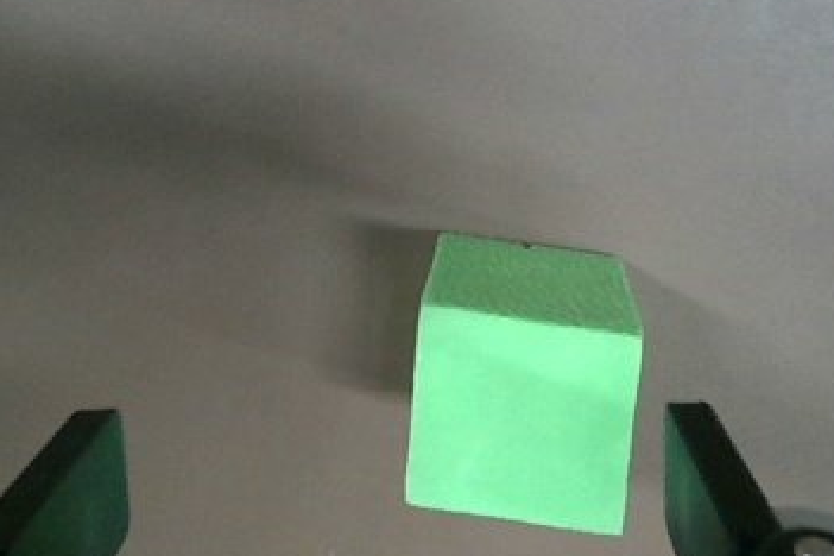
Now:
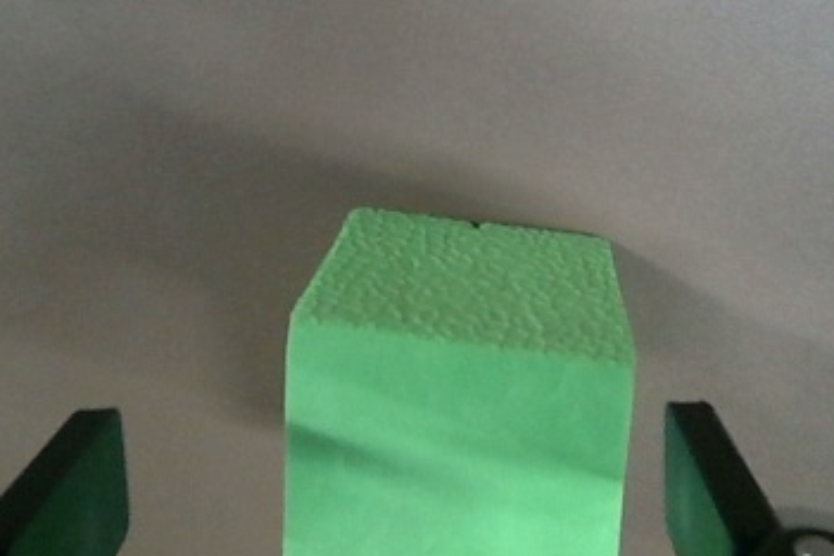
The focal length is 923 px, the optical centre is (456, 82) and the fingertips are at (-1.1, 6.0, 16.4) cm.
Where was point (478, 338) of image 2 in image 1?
[542, 318]
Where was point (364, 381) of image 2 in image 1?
[470, 344]
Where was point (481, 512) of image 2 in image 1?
[541, 432]
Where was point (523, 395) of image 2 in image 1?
[571, 354]
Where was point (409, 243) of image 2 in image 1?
[485, 258]
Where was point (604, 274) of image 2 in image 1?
[619, 281]
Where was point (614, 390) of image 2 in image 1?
[628, 353]
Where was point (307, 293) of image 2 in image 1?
[426, 288]
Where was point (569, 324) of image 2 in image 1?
[598, 311]
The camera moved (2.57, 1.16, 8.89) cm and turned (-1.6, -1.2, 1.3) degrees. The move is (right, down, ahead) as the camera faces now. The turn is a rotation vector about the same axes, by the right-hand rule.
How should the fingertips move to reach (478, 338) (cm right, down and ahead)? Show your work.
Match in image 1: (542, 318)
Lens distortion: small
With the camera's turn undone = (542, 318) rotated by (1.6, 1.2, -1.3) degrees = (566, 289)
Parallax in x = 566 - 478 = 88 px
Pixels from centre = 566 - 456 = 110 px
Depth = (focal length · move right - pixels from centre · move ahead) / parallax = (923 · 2.57 - 110 · 8.89) / 88 = (2372.11 - 977.9) / 88 = 1394.21 / 88 = 15.8 cm
Right of the camera = (x - centre x) · depth / focal length = (478 - 456) · 15.8 / 923 = 0.4 cm
Down from the camera = (y - centre y) · depth / focal length = (338 - 82) · 15.8 / 923 = 4.4 cm
From the fingertips = (right, down, depth) - fingertips = (0.4, 4.4, 15.8) - (-1.1, 6.0, 16.4) = (1.5, -1.6, -0.6) cm
Is that point where the fingertips would close? maybe
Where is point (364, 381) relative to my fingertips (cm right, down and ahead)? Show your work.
Match in image 1: (470, 344)
Lens distortion: small
With the camera's turn undone = (470, 344) rotated by (1.6, 1.2, -1.3) degrees = (495, 316)
Parallax in x = 495 - 364 = 131 px
Pixels from centre = 495 - 456 = 39 px
Depth = (focal length · move right - pixels from centre · move ahead) / parallax = (923 · 2.57 - 39 · 8.89) / 131 = (2372.11 - 346.71) / 131 = 2025.4 / 131 = 15.5 cm
Right of the camera = (x - centre x) · depth / focal length = (364 - 456) · 15.5 / 923 = -1.5 cm
Down from the camera = (y - centre y) · depth / focal length = (381 - 82) · 15.5 / 923 = 5.0 cm
From the fingertips = (right, down, depth) - fingertips = (-1.5, 5.0, 15.5) - (-1.1, 6.0, 16.4) = (-0.4, -1.0, -0.9) cm
Is that point where the fingertips would close? maybe
